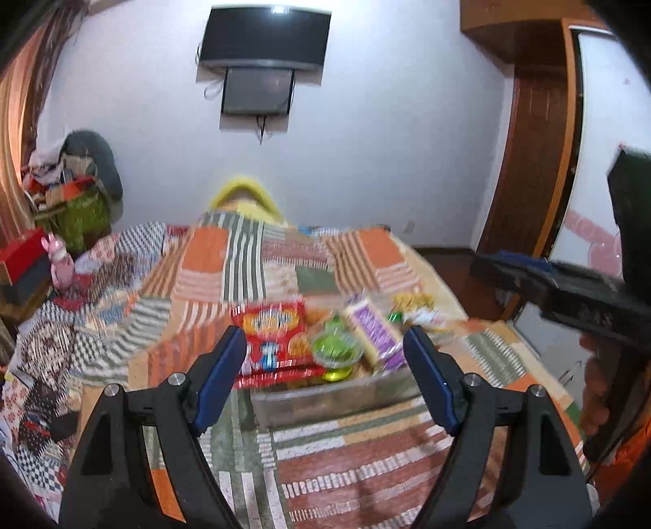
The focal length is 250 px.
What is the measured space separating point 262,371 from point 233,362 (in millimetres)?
122

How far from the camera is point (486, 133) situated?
1621 mm

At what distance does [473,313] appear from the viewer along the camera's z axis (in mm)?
1430

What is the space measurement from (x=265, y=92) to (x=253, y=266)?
3.595 ft

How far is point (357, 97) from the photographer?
1316 mm

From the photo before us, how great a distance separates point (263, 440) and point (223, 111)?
145.9 centimetres

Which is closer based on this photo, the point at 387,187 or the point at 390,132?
the point at 390,132

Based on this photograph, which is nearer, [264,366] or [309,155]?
[264,366]

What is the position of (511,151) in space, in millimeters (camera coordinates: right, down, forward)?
(1599, -970, 1557)

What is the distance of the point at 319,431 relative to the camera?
9.21 inches

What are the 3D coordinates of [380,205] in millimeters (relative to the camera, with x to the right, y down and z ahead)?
(392, -422, 1757)

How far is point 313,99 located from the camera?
1.26m

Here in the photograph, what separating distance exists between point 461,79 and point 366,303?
81.50 inches

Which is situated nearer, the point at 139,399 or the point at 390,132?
the point at 139,399

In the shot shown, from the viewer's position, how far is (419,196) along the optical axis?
180.0cm

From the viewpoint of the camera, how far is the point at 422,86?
4.391 ft

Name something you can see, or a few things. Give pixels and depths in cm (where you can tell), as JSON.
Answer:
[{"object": "TV", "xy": [265, 36]}, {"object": "green jelly cup", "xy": [336, 350], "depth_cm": 24.0}, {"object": "clear plastic bin", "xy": [326, 401]}, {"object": "purple-and-cream cracker pack", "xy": [372, 329], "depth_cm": 27.2}, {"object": "red snack bag", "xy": [270, 339], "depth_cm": 24.1}, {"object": "pink toy", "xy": [62, 265]}]

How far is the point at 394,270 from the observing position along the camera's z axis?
688mm
